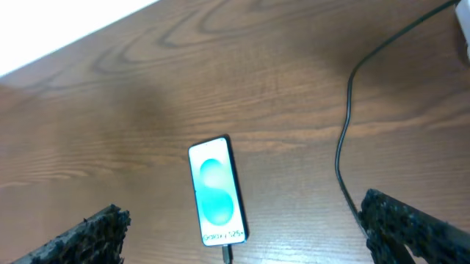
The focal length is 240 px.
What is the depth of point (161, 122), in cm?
44.6
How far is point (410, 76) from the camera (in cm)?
29.3
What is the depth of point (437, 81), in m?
0.28
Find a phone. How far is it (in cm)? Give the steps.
Position in the image: (219, 204)
Edges: (209, 139), (226, 244)
Apparent size = √((226 − 209)² + (244 − 139)²) = 106 px
Actual size ≈ 16.1 cm
Distance from the camera = focal length × actual size ÷ apparent size = 240 × 16.1 ÷ 106 = 36.5 cm
